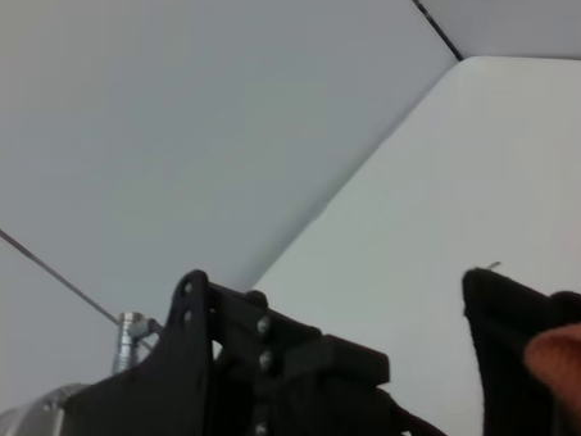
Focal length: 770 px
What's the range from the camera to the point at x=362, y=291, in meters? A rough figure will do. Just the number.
0.61
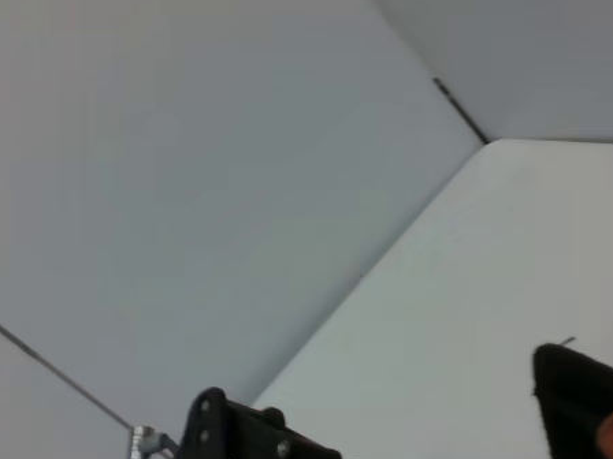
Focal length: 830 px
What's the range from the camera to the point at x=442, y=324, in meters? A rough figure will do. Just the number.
0.63
